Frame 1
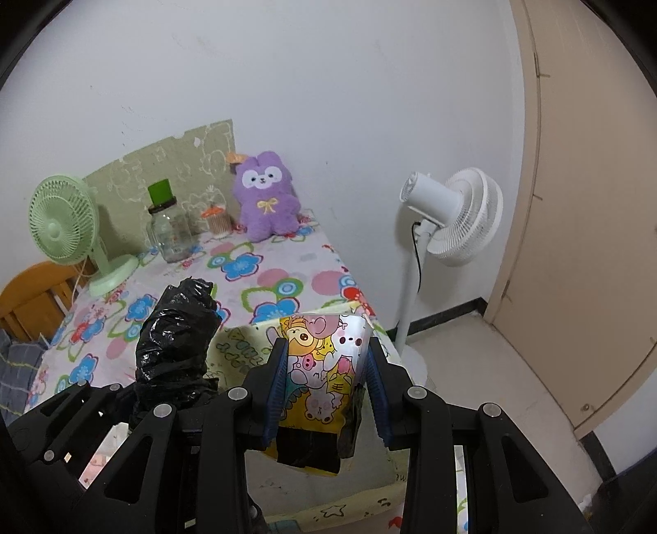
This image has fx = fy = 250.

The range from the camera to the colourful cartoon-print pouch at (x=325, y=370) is 10.3 cm.
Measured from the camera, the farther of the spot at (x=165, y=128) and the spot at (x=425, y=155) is the spot at (x=425, y=155).
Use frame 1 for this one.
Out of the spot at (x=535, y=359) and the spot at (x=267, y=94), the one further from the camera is the spot at (x=535, y=359).
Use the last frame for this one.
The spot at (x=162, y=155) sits 48.4 cm from the camera.
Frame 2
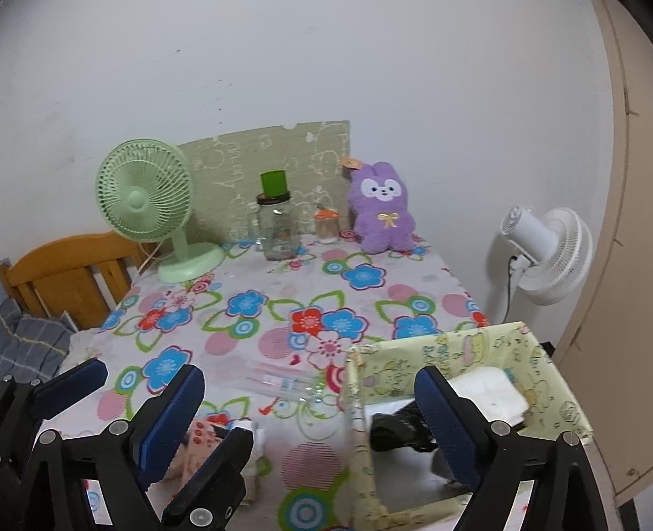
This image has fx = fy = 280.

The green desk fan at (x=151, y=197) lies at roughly 42.9 cm from the camera.
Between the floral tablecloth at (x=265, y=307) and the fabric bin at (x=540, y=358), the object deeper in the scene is the floral tablecloth.
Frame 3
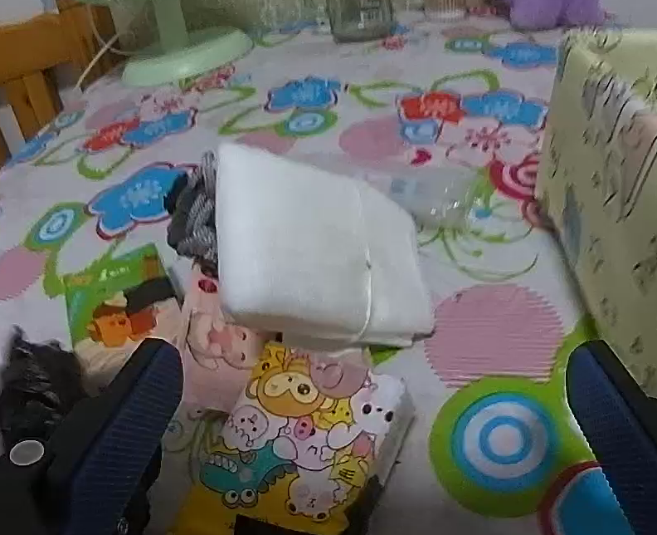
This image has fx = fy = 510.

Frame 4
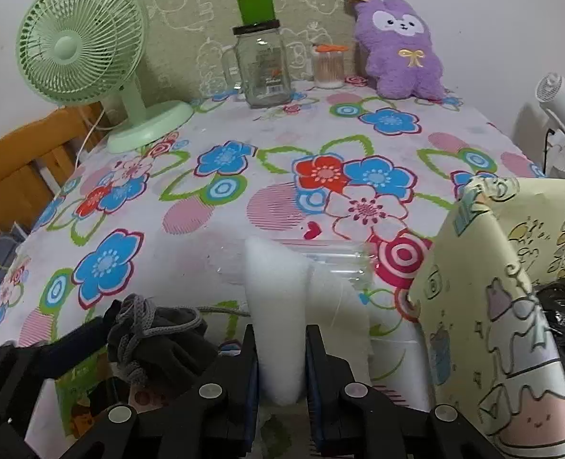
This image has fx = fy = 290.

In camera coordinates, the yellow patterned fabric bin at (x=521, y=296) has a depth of 6.1 cm.
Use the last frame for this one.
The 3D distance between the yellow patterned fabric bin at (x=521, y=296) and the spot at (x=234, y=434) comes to 8.7 cm.
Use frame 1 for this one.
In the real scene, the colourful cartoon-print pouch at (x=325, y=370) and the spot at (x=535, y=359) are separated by 127.9 cm, point to point.
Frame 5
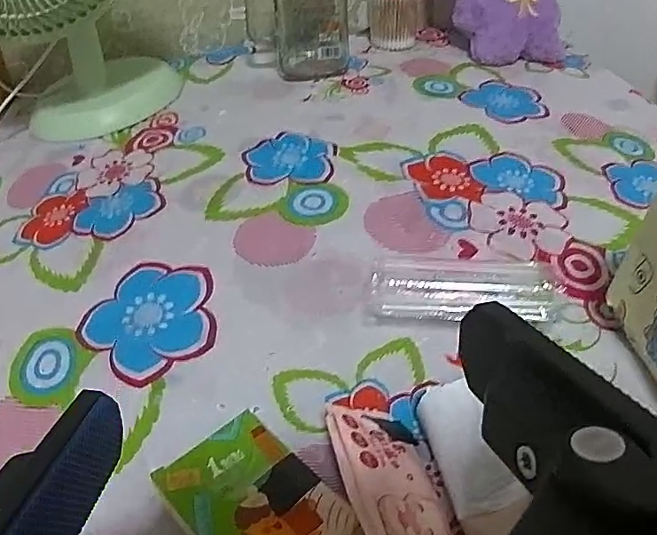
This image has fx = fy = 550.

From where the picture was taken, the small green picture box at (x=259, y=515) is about 19.0 cm away.
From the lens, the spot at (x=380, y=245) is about 33.9 cm away.
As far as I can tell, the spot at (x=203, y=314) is 30.3 cm from the camera.
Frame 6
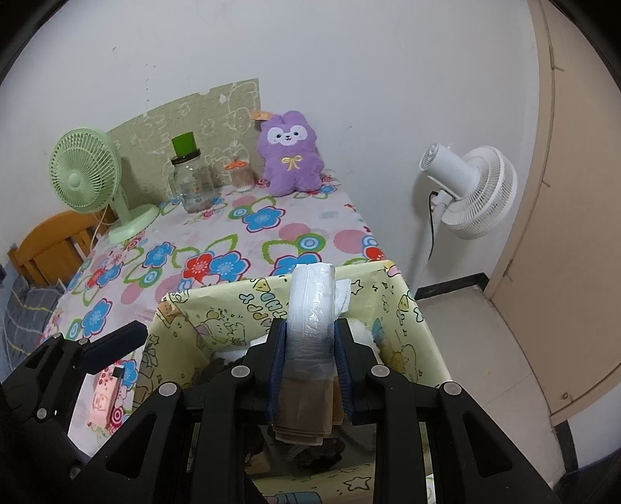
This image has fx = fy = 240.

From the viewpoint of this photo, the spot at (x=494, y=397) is 67.7 cm away.
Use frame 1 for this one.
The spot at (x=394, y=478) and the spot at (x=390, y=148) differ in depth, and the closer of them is the spot at (x=394, y=478).
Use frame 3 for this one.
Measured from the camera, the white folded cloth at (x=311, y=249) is 17.6 cm away.
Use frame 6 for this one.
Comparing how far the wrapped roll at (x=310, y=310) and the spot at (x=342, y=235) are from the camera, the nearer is the wrapped roll at (x=310, y=310).
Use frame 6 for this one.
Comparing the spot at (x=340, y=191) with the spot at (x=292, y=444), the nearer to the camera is the spot at (x=292, y=444).
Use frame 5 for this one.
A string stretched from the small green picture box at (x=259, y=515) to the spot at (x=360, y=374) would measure 9.6 cm.
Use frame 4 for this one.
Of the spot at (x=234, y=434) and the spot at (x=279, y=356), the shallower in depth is the spot at (x=234, y=434).
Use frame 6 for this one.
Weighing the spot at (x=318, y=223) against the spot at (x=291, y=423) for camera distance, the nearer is the spot at (x=291, y=423).
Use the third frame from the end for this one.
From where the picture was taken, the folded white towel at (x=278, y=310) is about 10.3 cm away.
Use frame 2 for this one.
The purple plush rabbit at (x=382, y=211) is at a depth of 58.8 cm.
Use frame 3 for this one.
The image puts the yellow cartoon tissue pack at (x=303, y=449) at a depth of 14.4 cm.
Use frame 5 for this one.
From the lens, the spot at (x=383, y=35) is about 59.4 cm away.
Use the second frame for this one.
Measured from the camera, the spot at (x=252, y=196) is 67.9 cm away.
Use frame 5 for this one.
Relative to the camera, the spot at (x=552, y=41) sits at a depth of 54.5 cm.
